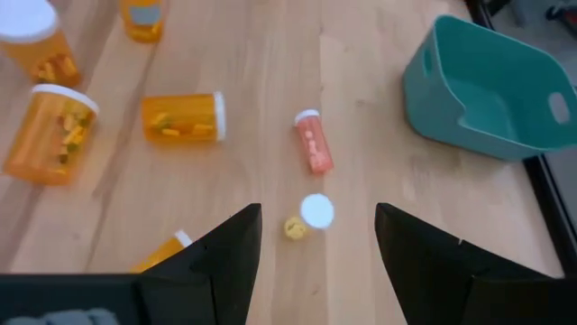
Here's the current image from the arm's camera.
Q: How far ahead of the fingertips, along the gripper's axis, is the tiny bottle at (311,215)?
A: Still 91 millimetres.
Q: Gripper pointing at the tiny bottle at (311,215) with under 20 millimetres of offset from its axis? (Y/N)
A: N
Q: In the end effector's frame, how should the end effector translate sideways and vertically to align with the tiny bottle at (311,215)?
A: Move 5 millimetres to the right and 54 millimetres down.
